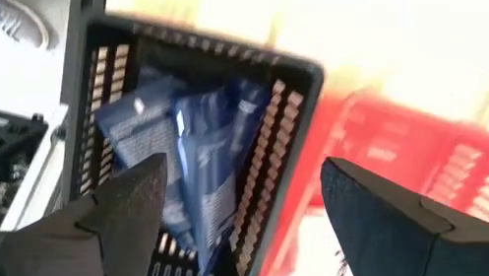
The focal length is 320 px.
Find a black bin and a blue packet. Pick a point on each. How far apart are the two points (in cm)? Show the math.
Black bin: at (122, 41), depth ≈ 17.0 cm
Blue packet: at (204, 110), depth ≈ 16.0 cm
Offset across the image ≈ 5.7 cm
Depth offset = 17.0 − 16.0 = 1.0 cm
Distance = √(offset across the image² + depth offset²) = √(5.7² + 1.0²) = 5.8 cm
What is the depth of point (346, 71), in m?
0.196
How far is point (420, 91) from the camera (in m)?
0.199
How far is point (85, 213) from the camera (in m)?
0.064
